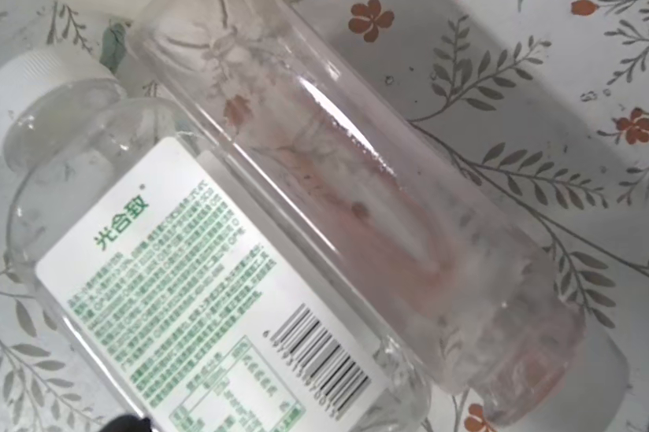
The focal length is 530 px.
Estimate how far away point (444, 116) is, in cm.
20.0
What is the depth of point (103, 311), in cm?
14.7
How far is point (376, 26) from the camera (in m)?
0.21
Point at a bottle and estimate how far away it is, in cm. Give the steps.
Location: (277, 388)
Edge pixels: (93, 362), (282, 210)
Apparent size = √((282 - 93)² + (362 - 210)²) = 243 px
Actual size ≈ 6.8 cm
Depth = focal length × actual size / apparent size = 530 × 6.8 / 243 = 14.8 cm
